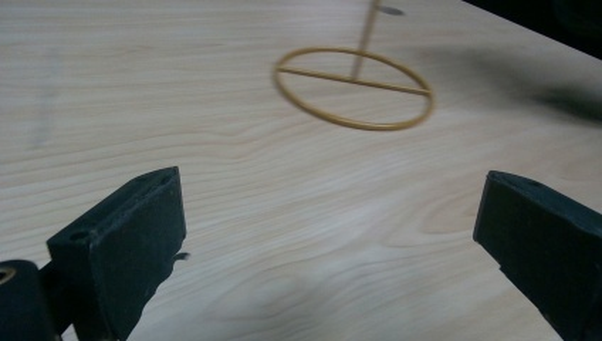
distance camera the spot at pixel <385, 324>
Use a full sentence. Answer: Seen from the camera, the spot at pixel <385, 324> lies at a depth of 14.0 cm.
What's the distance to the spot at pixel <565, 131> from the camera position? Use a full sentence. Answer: Relative to the camera, the spot at pixel <565, 131> sits at a depth of 29.7 cm.
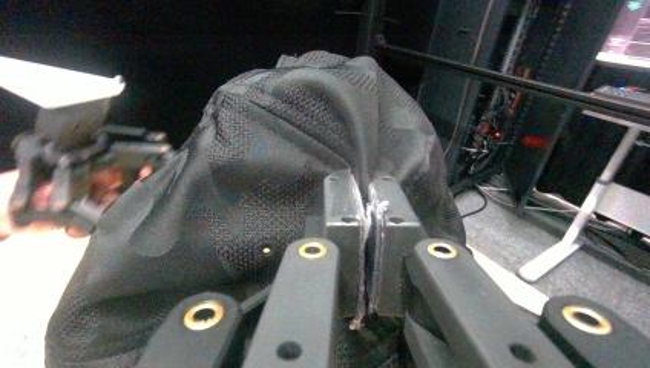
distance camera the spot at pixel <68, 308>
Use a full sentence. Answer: Seen from the camera, the spot at pixel <68, 308> lies at a depth of 10.8 cm.
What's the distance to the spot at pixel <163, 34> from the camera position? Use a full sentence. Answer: Relative to the camera, the spot at pixel <163, 34> sits at a depth of 104.1 cm.
